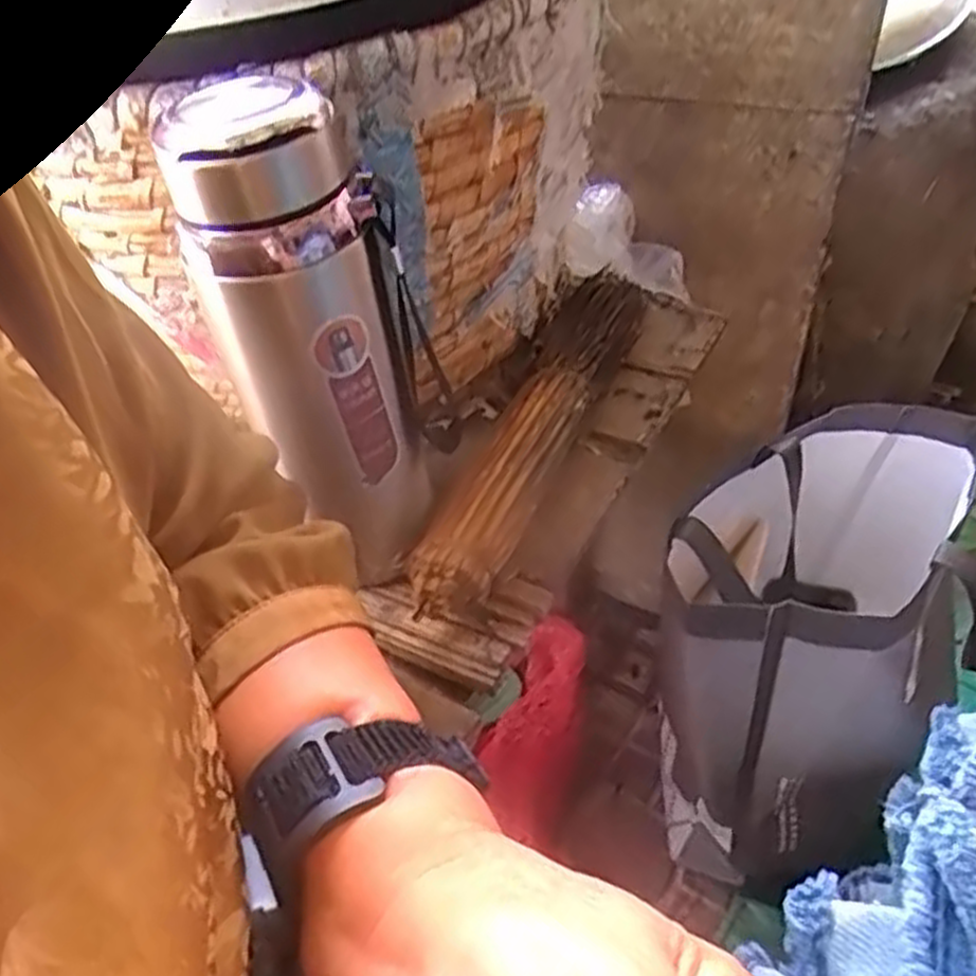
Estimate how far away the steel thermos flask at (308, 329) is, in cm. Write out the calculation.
Edges: (198, 89), (393, 578)
Physical size ≈ 22.9 cm
Apparent size = √((393 − 198)² + (578 − 89)²) = 526 px
Focal length ≈ 850 px
Depth = focal length × physical size / apparent size = 850 × 22.9 / 526 = 37.0 cm
